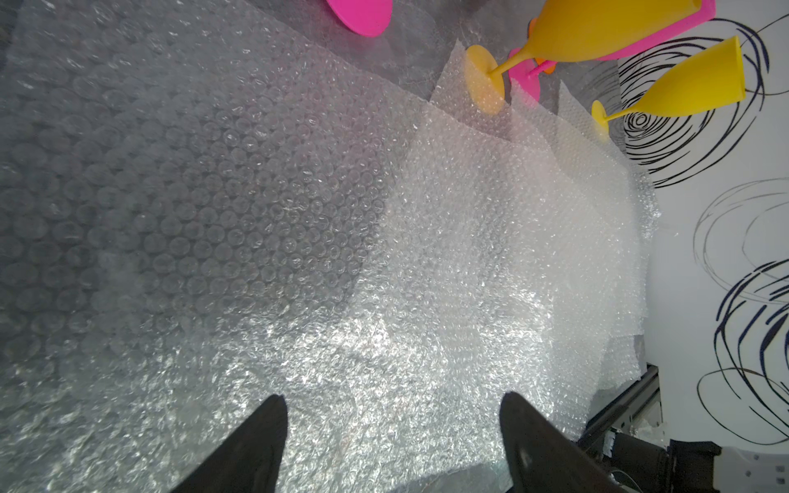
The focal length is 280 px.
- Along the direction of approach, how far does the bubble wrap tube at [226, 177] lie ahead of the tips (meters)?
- 0.100 m.
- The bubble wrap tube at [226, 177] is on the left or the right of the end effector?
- Left.
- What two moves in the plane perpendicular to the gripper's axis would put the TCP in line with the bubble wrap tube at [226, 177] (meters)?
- 0.098 m left, 0.049 m up.
